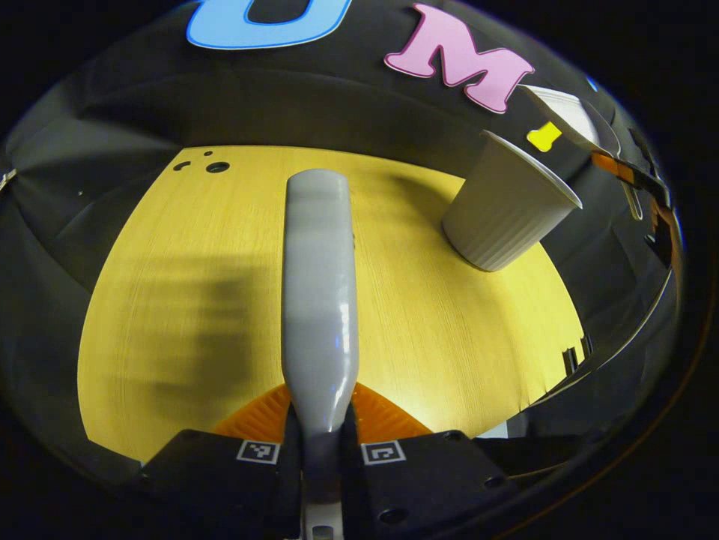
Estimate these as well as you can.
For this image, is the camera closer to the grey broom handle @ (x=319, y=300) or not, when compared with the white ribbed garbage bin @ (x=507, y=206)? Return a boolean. True
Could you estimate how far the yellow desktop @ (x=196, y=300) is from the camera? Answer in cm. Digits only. 24.4
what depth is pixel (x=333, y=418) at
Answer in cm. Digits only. 9.2
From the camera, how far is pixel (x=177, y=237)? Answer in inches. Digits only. 11.2
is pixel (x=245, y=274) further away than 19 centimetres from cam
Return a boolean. True
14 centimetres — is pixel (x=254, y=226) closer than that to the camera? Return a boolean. False
